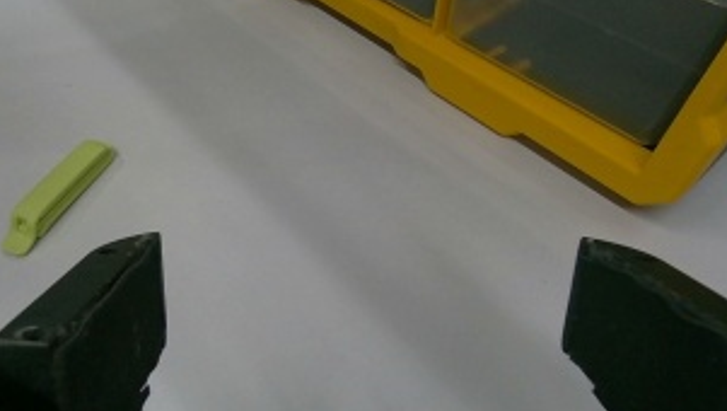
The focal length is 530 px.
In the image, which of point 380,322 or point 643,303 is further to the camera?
point 380,322

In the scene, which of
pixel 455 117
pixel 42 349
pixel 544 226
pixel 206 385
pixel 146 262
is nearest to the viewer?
pixel 42 349

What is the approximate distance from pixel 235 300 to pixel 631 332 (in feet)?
0.49

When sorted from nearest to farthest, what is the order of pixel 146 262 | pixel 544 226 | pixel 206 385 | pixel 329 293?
pixel 146 262
pixel 206 385
pixel 329 293
pixel 544 226

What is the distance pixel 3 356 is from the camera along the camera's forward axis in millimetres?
58

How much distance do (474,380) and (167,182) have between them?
160 mm

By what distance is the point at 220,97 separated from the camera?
28.4 centimetres

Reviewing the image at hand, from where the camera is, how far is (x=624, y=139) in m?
0.24

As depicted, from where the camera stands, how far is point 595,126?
24.1cm

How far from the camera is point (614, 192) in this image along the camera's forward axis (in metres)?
0.25

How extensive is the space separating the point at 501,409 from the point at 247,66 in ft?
0.74

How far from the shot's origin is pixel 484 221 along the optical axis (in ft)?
0.77

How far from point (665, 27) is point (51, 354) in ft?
0.72

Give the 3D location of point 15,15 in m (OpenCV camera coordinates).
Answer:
(-0.234, -0.128, 0.334)

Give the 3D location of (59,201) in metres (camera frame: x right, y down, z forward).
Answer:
(-0.136, -0.002, 0.222)

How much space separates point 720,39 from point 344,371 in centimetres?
17.1

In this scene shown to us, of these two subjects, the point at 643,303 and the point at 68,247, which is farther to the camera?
the point at 68,247

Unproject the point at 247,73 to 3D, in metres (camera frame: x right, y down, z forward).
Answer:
(-0.067, -0.075, 0.298)

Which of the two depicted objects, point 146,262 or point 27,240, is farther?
point 27,240

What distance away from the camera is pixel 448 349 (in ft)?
0.63

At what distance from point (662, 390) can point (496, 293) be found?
0.13 m

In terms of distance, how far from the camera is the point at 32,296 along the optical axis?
198 millimetres

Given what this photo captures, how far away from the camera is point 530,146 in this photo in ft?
0.87
